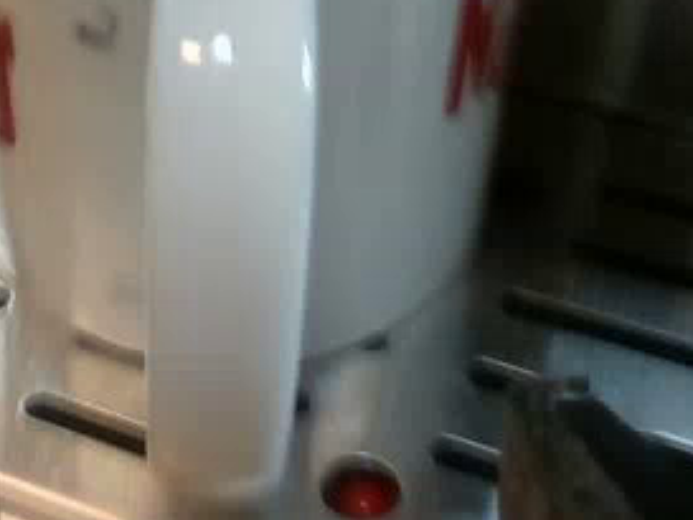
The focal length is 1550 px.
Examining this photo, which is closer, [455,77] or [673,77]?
[455,77]

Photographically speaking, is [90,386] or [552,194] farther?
[552,194]

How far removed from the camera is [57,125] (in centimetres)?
20.2

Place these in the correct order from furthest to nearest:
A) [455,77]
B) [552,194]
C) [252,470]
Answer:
1. [552,194]
2. [455,77]
3. [252,470]

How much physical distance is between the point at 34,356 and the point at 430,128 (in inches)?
2.71

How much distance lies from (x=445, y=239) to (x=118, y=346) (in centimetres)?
5.2

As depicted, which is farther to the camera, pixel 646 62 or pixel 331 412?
pixel 646 62

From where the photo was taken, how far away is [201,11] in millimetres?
157

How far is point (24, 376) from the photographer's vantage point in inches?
8.92

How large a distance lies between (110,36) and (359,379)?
6.9cm

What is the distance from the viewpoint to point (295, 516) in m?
0.211

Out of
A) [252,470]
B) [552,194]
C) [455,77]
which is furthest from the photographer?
[552,194]

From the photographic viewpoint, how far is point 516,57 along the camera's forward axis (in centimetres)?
27.6

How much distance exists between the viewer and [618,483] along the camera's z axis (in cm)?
11.5

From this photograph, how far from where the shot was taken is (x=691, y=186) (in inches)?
10.35

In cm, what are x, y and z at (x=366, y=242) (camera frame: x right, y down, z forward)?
(0.3, -0.3, 21.9)

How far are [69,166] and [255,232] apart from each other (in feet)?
0.187

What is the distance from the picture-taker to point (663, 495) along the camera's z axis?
0.375ft

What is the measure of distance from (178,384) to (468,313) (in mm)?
80

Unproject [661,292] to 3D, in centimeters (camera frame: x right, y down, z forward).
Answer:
(4.8, 0.5, 24.5)

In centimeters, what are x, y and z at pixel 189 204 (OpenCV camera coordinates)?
(-1.6, -0.6, 15.7)

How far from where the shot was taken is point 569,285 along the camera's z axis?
0.806 feet

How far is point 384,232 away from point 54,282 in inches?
1.98
